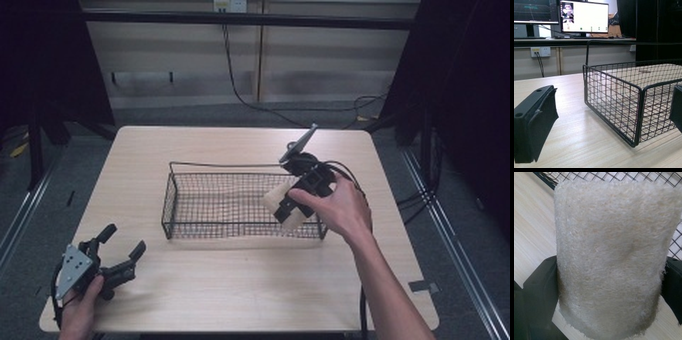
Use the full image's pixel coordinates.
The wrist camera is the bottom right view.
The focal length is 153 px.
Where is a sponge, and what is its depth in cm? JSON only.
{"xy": [612, 259], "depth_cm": 6.5}
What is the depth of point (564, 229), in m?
0.066
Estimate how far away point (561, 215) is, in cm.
6.5
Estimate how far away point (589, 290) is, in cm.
7.2
